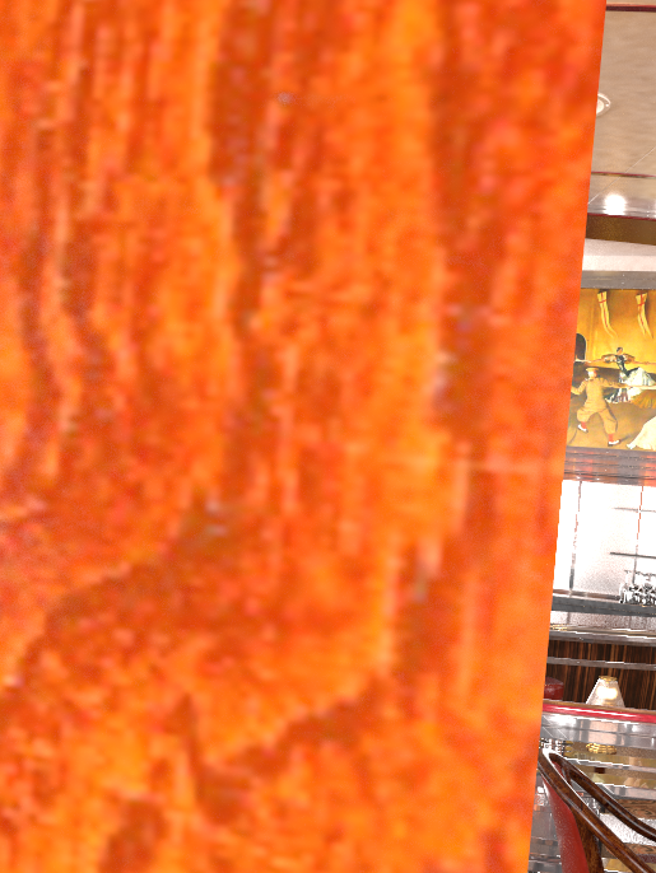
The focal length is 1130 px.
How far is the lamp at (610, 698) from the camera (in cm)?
388.4
